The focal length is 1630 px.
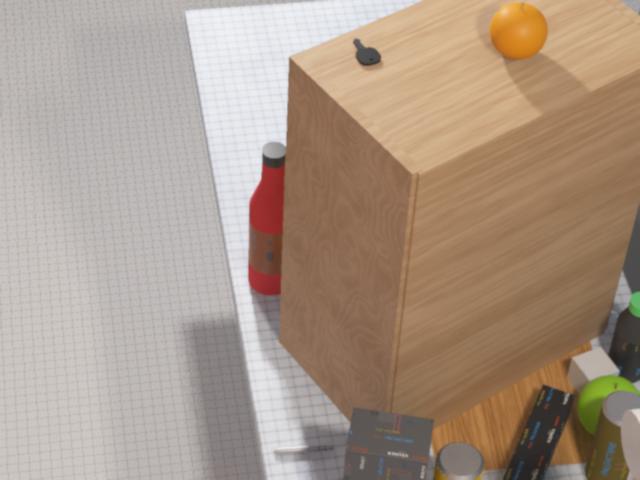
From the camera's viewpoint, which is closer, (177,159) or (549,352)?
(549,352)

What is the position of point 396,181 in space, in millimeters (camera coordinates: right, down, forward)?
(77, -59, 1635)

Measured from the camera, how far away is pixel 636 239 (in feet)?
9.175

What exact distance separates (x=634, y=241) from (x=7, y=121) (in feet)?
4.461

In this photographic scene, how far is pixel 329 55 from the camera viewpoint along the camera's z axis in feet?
5.655

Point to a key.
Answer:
(366,54)

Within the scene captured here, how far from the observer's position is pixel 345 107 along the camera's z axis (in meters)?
1.667

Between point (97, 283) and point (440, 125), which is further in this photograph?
point (97, 283)

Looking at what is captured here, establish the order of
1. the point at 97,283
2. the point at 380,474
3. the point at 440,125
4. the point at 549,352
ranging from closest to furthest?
1. the point at 440,125
2. the point at 380,474
3. the point at 549,352
4. the point at 97,283

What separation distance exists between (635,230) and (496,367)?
90.9cm

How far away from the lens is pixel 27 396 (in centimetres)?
290.5

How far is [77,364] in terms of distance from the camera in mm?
2960

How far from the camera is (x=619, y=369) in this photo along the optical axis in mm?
2017

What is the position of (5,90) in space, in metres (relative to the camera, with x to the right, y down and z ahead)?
(-0.671, -0.319, 3.470)

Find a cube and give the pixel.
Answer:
[590,368]

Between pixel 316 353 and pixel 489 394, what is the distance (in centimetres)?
22.1

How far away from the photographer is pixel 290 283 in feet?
6.410

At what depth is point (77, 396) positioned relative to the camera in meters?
2.910

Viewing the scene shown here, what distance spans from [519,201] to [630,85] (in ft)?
0.561
